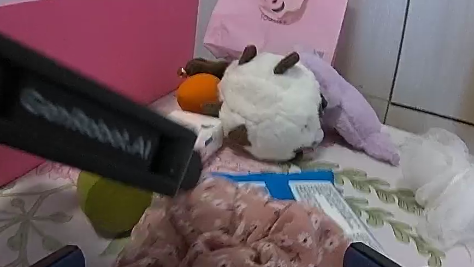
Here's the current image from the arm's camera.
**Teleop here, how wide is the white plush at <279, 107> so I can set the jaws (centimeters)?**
Around 7cm.

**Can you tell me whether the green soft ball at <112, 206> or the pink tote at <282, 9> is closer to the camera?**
The green soft ball.

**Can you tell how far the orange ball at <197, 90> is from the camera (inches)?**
Around 13in.

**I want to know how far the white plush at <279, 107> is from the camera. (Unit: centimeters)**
Around 27cm.

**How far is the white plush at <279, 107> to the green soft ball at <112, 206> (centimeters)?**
Around 13cm.

